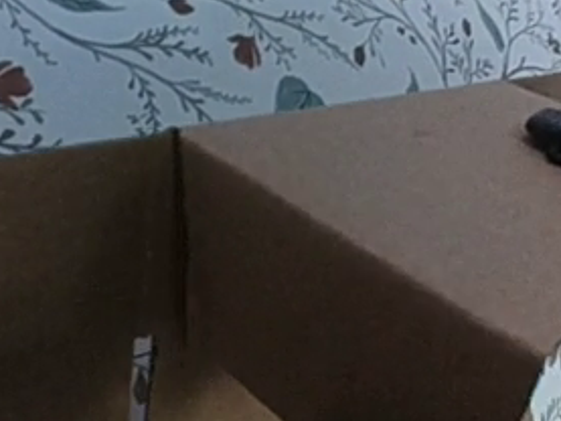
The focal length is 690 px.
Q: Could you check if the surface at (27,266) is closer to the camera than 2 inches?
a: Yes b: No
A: b
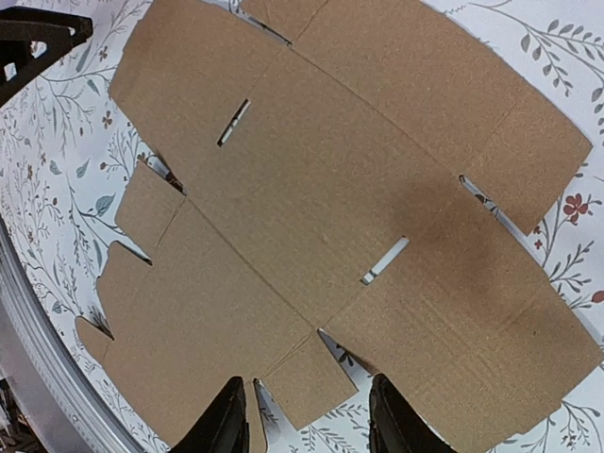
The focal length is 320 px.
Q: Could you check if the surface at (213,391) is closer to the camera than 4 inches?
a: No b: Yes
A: a
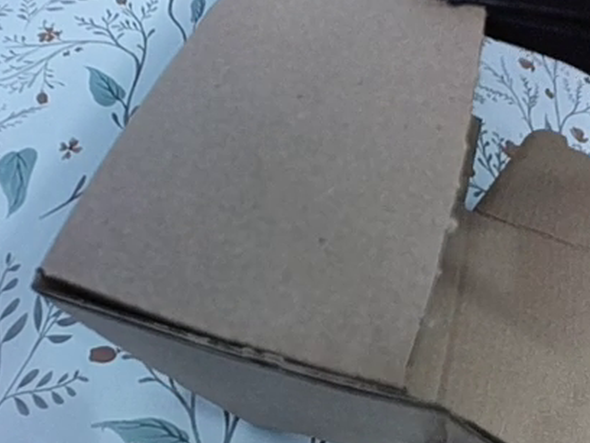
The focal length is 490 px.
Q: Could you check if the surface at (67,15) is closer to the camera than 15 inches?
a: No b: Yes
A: b
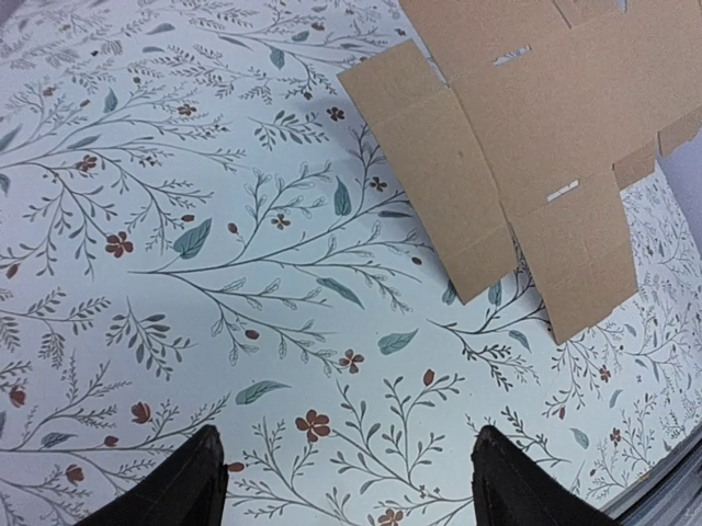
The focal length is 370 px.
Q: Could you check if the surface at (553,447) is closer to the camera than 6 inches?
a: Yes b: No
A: b
